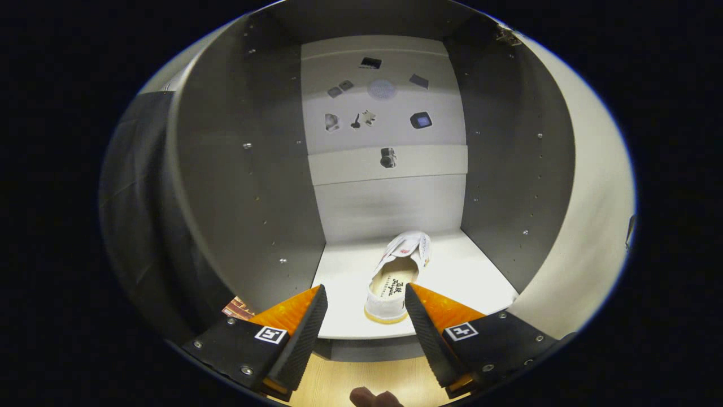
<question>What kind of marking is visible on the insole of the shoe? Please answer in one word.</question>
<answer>Lettering</answer>
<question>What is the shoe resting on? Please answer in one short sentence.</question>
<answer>The shoe is resting on a white shelf.</answer>
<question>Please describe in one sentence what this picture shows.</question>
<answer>A wide-angle view shows a two-fingered gripper with black and orange fingers in front of a single white shoe inside a cabinet with dark side walls and a pale interior.</answer>
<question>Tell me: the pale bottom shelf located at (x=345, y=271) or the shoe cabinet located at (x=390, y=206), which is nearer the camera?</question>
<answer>the pale bottom shelf</answer>
